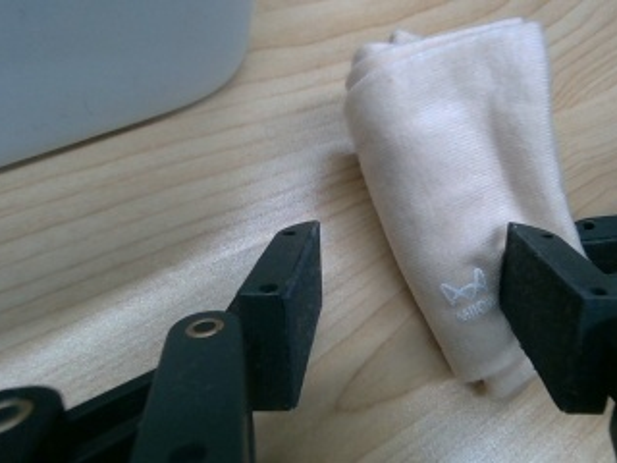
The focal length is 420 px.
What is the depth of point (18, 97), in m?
0.088
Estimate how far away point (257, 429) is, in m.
0.095
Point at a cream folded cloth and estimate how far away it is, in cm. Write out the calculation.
Position in the image: (465, 184)
Opposite edges: (437, 36), (505, 398)
Size in pixels = √((505 - 437)² + (398 - 36)²) = 368 px
Actual size ≈ 9.6 cm
Depth = focal length · actual size / size in pixels = 420 · 9.6 / 368 = 11.0 cm
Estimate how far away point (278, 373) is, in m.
0.072
